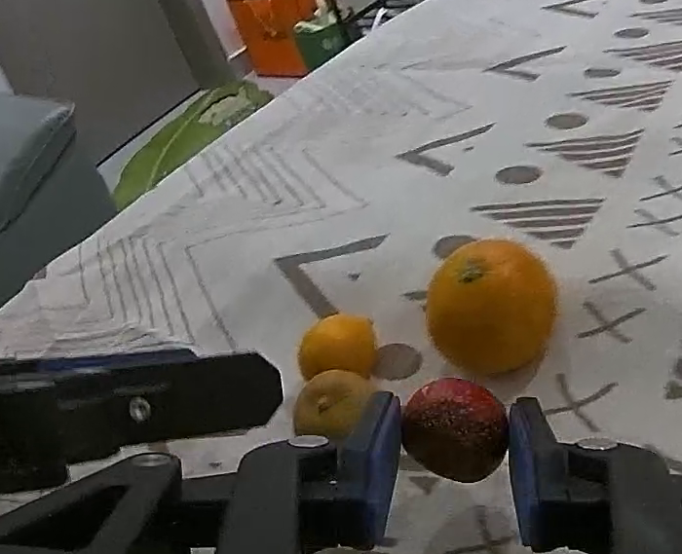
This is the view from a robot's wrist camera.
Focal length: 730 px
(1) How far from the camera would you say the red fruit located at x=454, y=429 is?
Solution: Approx. 12.5 centimetres.
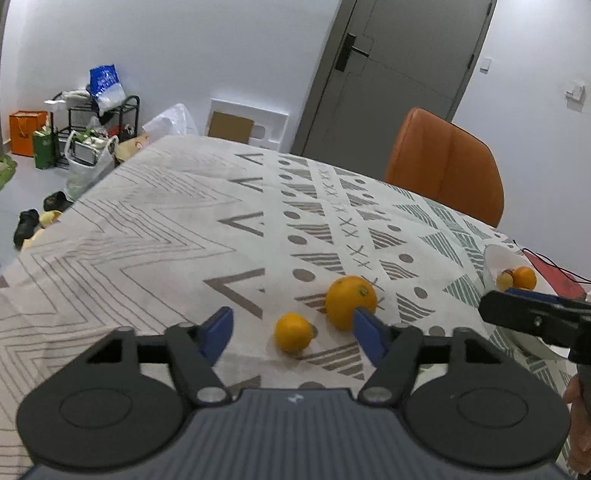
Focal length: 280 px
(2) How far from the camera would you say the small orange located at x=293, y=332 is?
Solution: Approx. 16.8 centimetres.
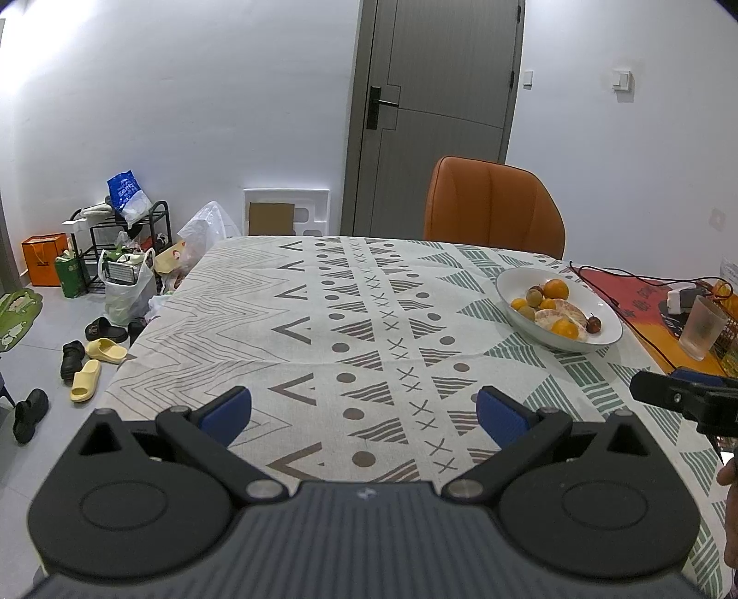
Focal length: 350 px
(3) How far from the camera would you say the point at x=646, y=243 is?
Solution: Approx. 84.0 centimetres.
